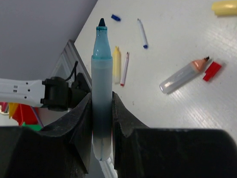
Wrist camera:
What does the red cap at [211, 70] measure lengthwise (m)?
0.033 meters
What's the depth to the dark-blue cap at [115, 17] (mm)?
490 millimeters
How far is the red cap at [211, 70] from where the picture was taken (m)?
0.273 meters
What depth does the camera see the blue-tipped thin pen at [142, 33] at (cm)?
41.3 centimeters
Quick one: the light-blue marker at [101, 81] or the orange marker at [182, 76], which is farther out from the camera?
The orange marker
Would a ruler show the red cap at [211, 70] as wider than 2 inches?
Nope
